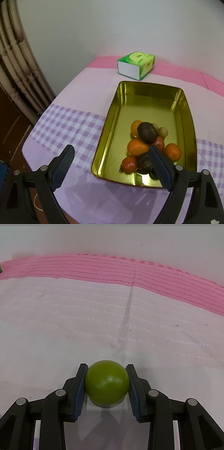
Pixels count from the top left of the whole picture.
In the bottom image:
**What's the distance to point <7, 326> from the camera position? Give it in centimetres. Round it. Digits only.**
15

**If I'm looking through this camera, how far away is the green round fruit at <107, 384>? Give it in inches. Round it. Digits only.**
4

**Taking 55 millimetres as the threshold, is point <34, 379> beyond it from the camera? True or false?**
True

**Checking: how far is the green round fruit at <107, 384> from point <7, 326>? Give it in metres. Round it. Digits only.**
0.17

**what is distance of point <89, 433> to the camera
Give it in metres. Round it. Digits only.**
0.09

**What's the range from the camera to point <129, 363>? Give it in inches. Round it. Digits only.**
5

